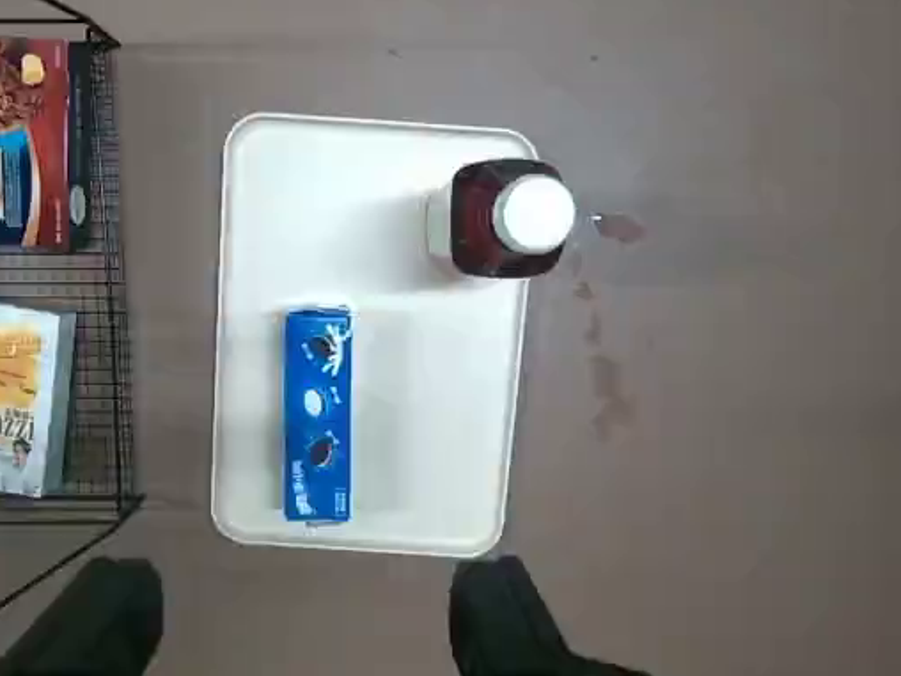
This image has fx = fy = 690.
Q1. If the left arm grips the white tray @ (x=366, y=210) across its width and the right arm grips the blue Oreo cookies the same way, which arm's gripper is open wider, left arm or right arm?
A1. Left arm.

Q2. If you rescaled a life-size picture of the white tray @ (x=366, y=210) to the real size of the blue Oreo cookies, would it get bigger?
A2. No.

